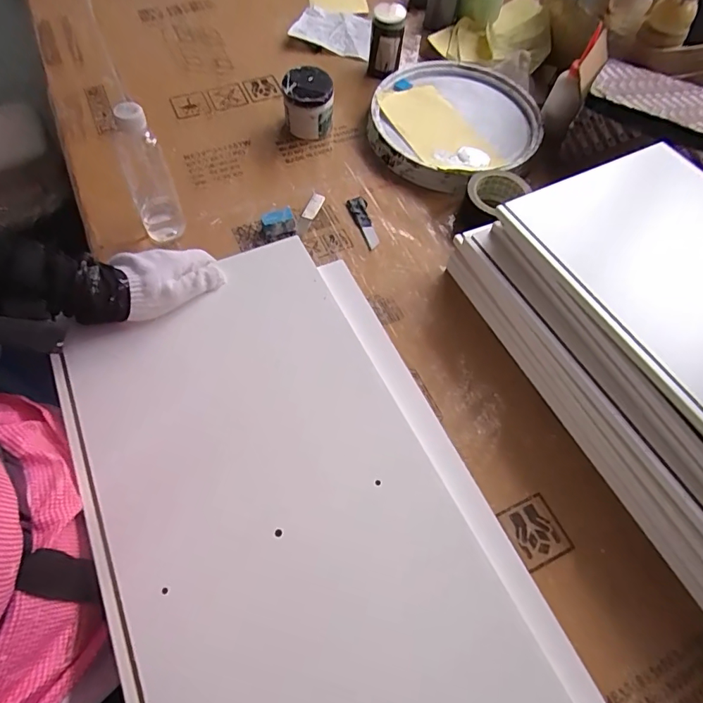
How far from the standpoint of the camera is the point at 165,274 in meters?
0.472

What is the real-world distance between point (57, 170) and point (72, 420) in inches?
34.39

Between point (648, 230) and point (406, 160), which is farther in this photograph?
point (406, 160)

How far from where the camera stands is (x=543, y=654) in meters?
0.368

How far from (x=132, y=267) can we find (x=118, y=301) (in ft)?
0.136

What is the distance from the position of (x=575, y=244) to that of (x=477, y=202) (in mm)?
151

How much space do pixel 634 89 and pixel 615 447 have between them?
20.56 inches

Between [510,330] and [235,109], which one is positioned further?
[235,109]

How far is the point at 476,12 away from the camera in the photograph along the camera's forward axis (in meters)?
0.830

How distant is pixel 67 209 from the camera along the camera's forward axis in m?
1.076

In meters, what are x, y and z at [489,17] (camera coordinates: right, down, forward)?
(0.249, -0.602, 0.828)

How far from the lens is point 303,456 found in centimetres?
50.0

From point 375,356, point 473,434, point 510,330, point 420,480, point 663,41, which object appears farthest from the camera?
point 663,41

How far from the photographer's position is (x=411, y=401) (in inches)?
18.43

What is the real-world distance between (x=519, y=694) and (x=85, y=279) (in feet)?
1.689

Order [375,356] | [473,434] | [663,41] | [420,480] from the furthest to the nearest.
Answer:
[663,41] → [473,434] → [375,356] → [420,480]

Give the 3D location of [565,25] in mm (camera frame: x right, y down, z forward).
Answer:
(361, -550, 777)

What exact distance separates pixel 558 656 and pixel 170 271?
1.616 ft

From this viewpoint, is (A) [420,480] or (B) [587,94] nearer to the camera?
(A) [420,480]

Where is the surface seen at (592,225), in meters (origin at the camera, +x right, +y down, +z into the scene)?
(0.336, -0.176, 0.640)

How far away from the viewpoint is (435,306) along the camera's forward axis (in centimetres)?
63.6

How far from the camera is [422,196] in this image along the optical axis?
72.5cm

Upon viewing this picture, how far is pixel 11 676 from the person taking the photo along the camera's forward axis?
0.310m
